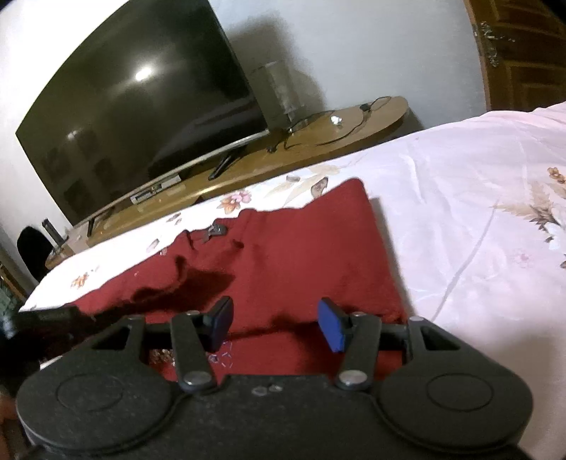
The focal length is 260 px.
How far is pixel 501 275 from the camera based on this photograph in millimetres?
155

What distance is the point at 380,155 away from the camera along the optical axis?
360 millimetres

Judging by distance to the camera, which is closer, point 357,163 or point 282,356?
point 282,356

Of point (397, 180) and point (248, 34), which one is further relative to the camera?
point (248, 34)

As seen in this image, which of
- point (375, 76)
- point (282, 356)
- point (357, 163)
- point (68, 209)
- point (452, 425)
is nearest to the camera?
point (452, 425)

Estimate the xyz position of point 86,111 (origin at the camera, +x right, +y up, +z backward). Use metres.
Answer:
(-0.733, 0.489, -0.730)

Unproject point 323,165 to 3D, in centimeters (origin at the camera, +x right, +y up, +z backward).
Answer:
(7.3, 11.4, -39.8)

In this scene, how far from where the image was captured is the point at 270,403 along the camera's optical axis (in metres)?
0.049

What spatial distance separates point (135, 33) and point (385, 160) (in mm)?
855

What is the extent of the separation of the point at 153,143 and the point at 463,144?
35.93 inches

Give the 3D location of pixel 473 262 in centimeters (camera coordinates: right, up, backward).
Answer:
(16.6, -2.0, -17.7)

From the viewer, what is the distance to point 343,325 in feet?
0.307

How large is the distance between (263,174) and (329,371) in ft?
2.058

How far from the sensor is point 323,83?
2.898ft

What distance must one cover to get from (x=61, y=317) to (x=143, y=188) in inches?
35.96

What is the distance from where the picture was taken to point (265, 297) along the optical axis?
0.712 feet

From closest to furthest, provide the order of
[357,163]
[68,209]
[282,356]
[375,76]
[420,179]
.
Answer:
[282,356] → [420,179] → [357,163] → [375,76] → [68,209]

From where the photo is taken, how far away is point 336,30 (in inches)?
29.13

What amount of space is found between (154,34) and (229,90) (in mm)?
332

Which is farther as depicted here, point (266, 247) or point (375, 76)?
point (375, 76)

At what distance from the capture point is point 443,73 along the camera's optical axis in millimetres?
765

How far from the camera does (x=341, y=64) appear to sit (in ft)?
2.705

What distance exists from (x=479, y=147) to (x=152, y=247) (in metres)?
0.548
